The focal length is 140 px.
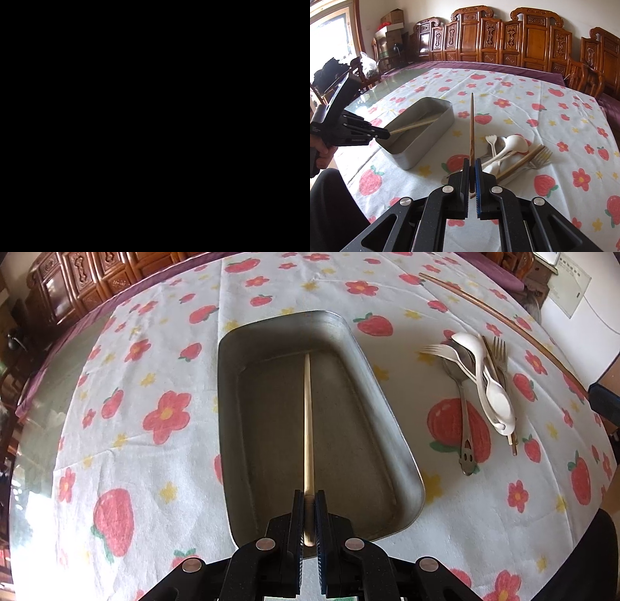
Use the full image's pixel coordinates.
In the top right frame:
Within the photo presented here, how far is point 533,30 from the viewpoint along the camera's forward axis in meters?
0.914

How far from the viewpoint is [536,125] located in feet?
1.110

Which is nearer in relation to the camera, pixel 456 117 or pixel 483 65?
pixel 456 117

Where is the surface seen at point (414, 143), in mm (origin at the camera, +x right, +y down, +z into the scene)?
(-103, 34, 259)

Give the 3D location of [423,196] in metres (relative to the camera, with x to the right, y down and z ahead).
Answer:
(-0.079, 0.131, 0.221)

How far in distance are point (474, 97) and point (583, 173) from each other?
0.417 meters

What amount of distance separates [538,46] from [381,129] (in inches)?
52.57

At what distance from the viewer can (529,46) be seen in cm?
100.7

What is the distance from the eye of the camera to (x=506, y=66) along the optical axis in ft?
3.718

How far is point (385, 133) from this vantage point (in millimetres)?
256

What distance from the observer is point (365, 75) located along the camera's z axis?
56.28 inches

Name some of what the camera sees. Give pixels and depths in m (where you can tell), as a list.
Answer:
- strawberry tablecloth [572, 117]: 0.348 m
- pale chopstick [415, 125]: 0.369 m
- metal fork [541, 155]: 0.262 m
- darker brown chopstick [472, 126]
- white spoon [513, 146]: 0.262 m
- white fork [491, 141]: 0.288 m

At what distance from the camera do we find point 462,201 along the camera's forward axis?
7.3 centimetres

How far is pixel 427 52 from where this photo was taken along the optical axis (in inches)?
63.49

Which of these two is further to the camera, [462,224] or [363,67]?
[363,67]

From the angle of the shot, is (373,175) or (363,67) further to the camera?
(363,67)

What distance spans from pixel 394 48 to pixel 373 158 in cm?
187.9

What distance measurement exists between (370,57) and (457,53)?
1.461 m
